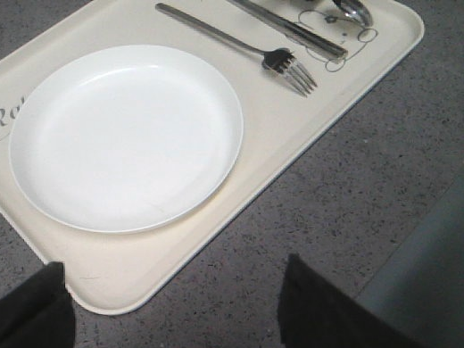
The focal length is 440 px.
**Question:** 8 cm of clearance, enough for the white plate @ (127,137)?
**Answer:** No

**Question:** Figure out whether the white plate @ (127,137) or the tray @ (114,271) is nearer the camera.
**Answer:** The tray

